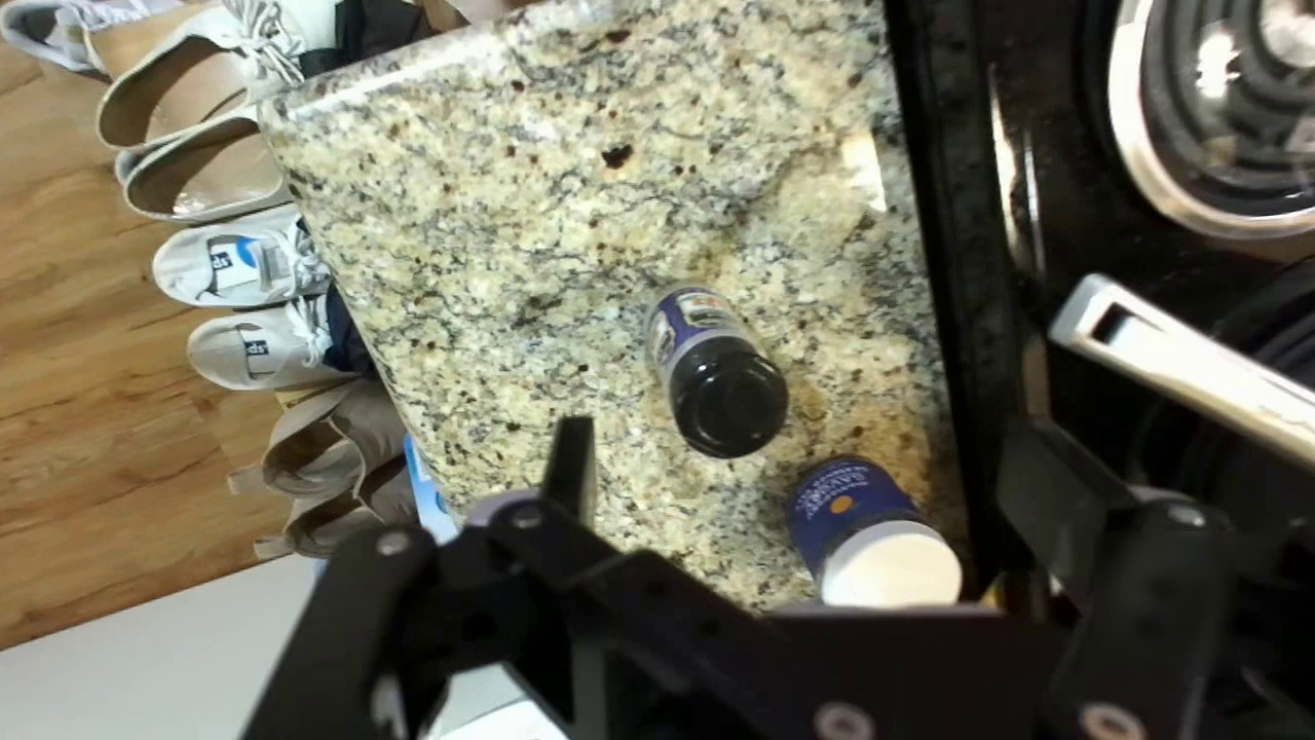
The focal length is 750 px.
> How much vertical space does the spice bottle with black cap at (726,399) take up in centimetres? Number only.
11.2
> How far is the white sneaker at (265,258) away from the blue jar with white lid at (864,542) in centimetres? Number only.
59.7
